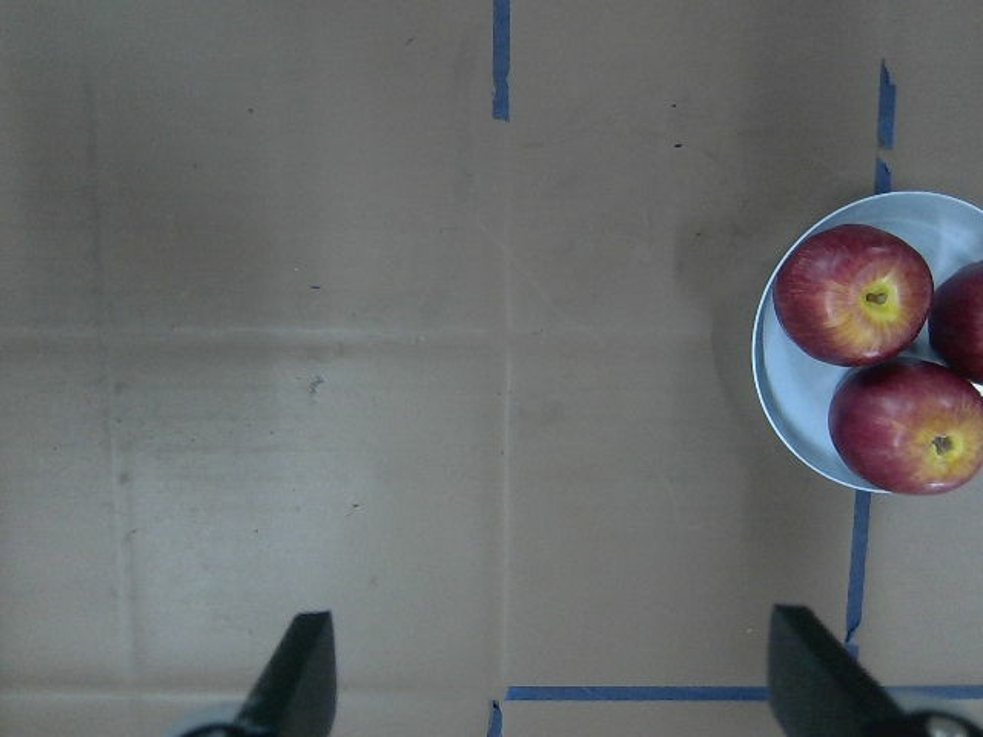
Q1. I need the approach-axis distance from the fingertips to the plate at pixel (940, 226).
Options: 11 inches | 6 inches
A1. 11 inches

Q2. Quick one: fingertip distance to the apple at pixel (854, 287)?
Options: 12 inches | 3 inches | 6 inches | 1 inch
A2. 12 inches

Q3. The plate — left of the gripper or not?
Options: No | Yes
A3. No

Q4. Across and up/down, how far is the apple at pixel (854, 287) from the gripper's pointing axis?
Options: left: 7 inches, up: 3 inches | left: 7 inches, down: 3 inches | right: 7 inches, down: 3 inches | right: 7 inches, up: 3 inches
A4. right: 7 inches, up: 3 inches

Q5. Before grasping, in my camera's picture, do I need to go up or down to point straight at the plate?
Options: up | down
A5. up

